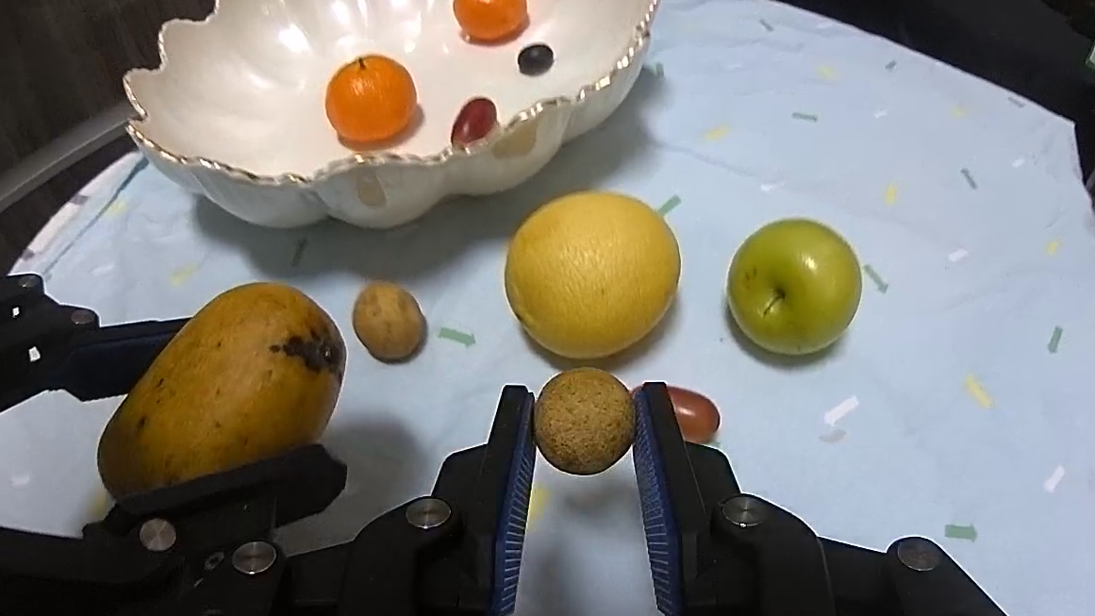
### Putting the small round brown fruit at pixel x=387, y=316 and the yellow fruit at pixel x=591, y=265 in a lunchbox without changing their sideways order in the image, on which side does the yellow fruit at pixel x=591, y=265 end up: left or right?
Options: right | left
right

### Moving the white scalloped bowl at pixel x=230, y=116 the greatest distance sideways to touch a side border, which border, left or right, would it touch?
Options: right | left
right

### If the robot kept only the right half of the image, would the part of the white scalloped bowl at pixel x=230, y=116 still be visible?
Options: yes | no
no

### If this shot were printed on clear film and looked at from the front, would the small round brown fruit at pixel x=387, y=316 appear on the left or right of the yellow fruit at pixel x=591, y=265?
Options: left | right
left

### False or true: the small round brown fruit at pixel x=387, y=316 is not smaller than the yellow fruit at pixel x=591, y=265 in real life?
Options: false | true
false

